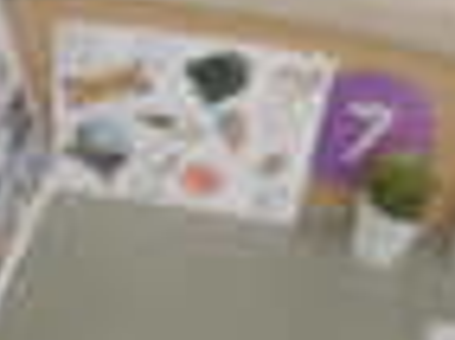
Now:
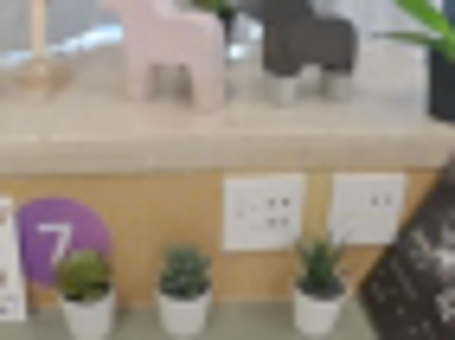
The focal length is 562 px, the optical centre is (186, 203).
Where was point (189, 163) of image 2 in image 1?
out of view
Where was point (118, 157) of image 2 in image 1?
out of view
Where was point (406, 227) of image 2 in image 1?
out of view
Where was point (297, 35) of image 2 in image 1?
out of view
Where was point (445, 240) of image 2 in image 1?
out of view
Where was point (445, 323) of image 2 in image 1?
out of view
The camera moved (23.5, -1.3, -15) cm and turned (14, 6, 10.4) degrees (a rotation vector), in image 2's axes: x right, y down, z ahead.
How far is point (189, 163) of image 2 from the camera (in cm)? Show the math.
In image 1: out of view, so can't triangulate
Depth by eye ≈ 56.6 cm
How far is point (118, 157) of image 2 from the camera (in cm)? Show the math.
In image 1: out of view, so can't triangulate
Depth by eye ≈ 55.6 cm
